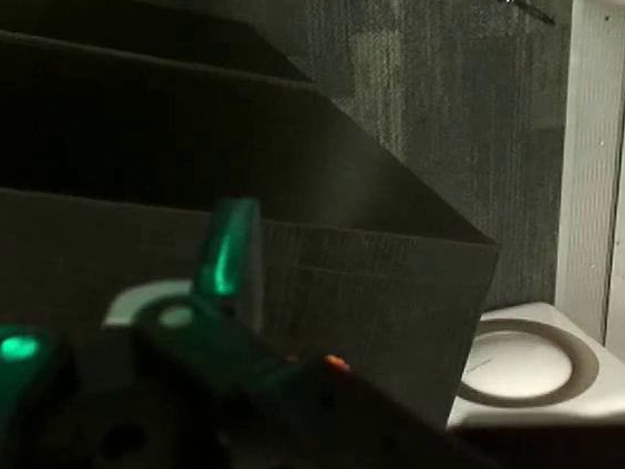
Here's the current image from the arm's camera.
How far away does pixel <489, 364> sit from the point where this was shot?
1.72 metres
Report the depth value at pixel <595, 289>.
1.78 metres
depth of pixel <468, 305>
0.62 metres
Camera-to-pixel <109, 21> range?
1.05 metres
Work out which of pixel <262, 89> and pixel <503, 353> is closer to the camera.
pixel <262, 89>
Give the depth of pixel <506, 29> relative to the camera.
1.61 metres
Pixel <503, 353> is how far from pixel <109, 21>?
1.11 metres
